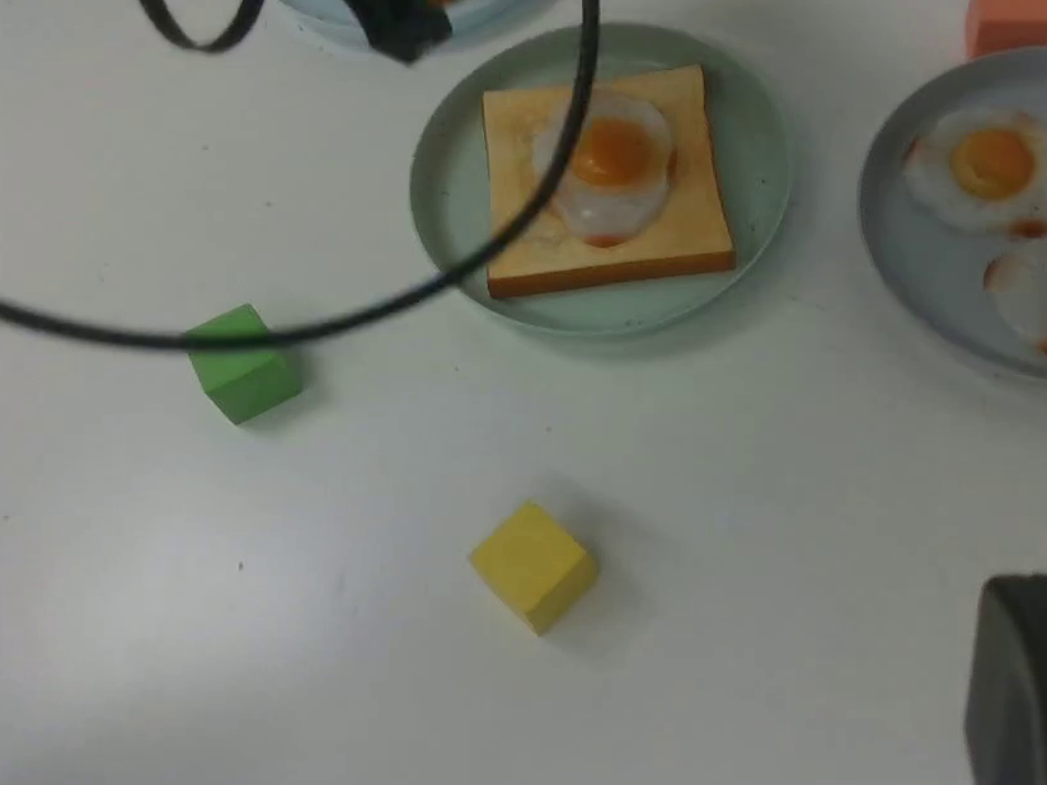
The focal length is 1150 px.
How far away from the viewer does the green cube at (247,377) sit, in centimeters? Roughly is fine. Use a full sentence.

The green cube at (247,377) sits 51 cm from the camera.

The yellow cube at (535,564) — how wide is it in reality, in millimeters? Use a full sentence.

The physical width of the yellow cube at (535,564) comes out to 43 mm.

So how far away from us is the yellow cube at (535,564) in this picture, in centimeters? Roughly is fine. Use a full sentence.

The distance from the camera to the yellow cube at (535,564) is 46 cm.

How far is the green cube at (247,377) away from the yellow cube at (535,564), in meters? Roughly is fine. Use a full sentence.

The estimated distance from the yellow cube at (535,564) to the green cube at (247,377) is 0.16 m.

